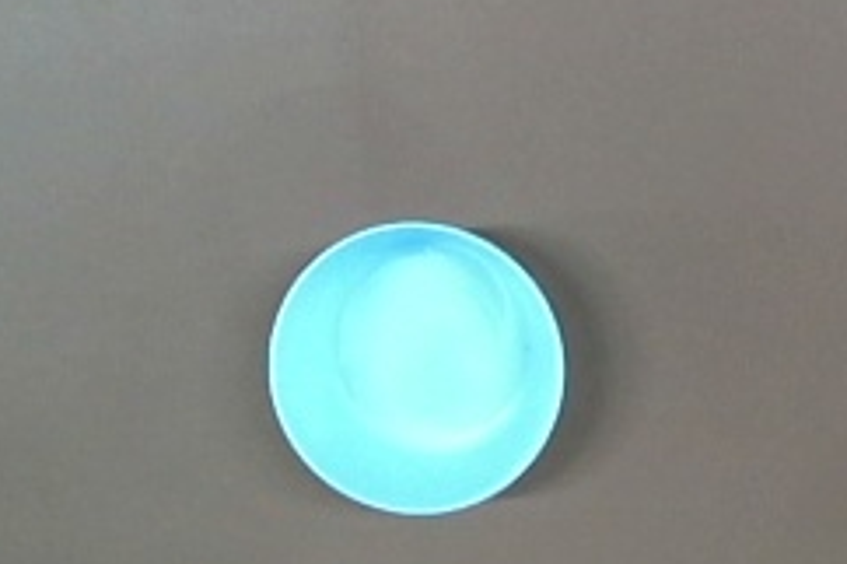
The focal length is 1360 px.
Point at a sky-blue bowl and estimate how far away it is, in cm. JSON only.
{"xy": [418, 341], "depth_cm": 58.3}
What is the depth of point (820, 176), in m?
0.57
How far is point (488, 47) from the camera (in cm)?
57.3
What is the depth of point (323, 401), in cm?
57.6
